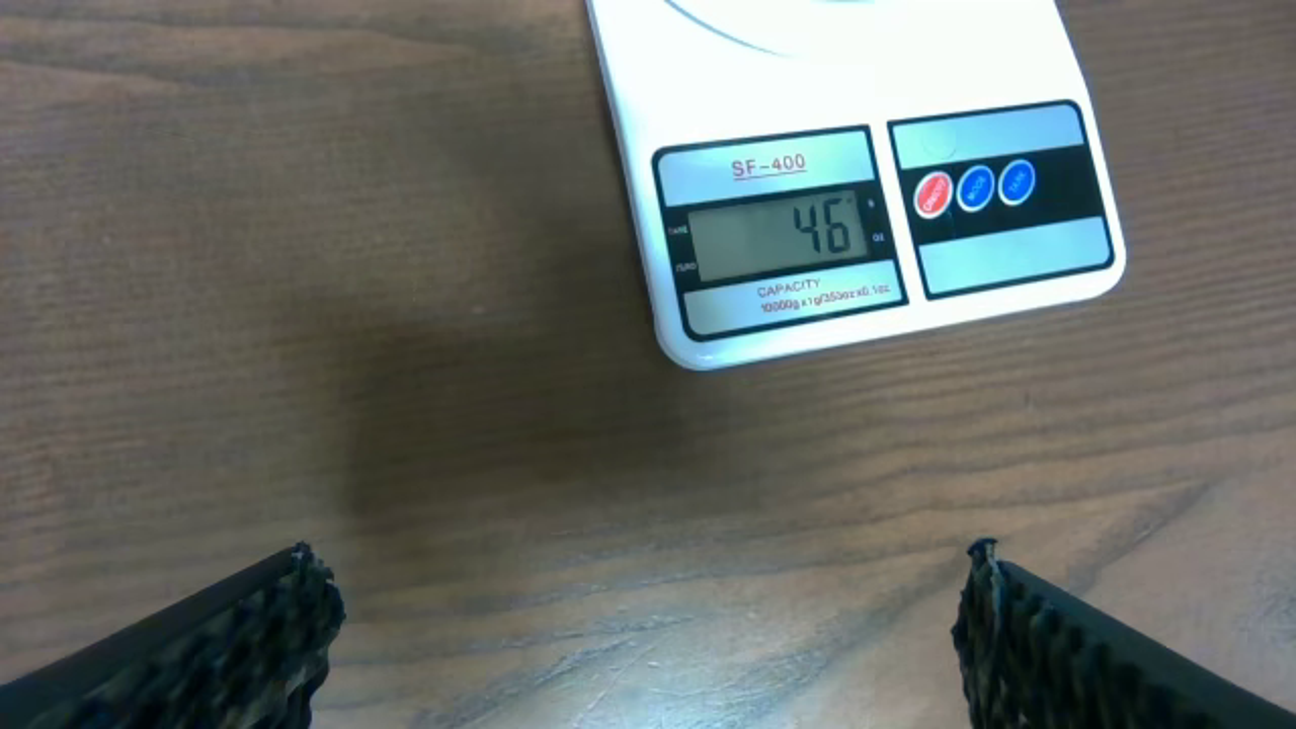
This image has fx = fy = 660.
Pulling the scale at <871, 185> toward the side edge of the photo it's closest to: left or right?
right
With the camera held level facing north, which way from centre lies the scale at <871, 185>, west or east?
east
